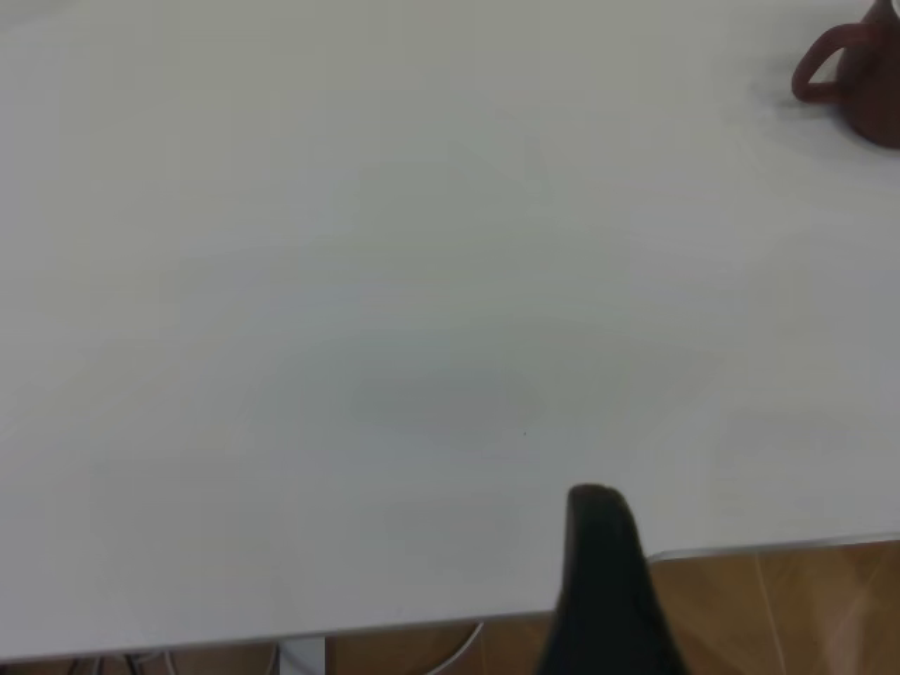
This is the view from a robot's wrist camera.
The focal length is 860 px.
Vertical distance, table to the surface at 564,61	0.0 centimeters
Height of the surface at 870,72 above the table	4.4 centimeters
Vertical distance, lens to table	46.9 centimeters
